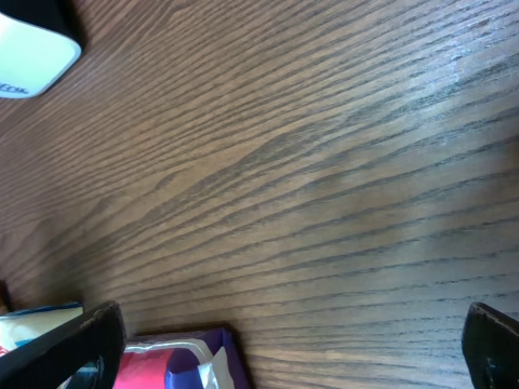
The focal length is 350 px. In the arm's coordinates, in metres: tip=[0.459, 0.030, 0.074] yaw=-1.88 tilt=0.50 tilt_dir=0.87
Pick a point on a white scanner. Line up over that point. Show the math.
White scanner: pixel (15, 49)
Where the gripper would land: (370, 230)
Gap right in the image ≈ -0.210 m
Gap up in the image ≈ 0.089 m
Image right, in the arm's axes = (cos(yaw), sin(yaw)) = (cos(-1.88), sin(-1.88)) = (-0.304, -0.953)
Image up, in the arm's axes = (-sin(yaw), cos(yaw)) = (0.953, -0.304)
Move = gap right × image right + gap up × image up = -0.210 × (-0.304, -0.953) + 0.089 × (0.953, -0.304) = (0.149, 0.173) m
Goal = tip + move = (0.459, 0.030) + (0.149, 0.173) = (0.608, 0.203) m
Distance to move = √(0.149² + 0.173²) = 0.228 m
Lined up already (within 0.02 m)? 0.228 ≥ 0.02, so no
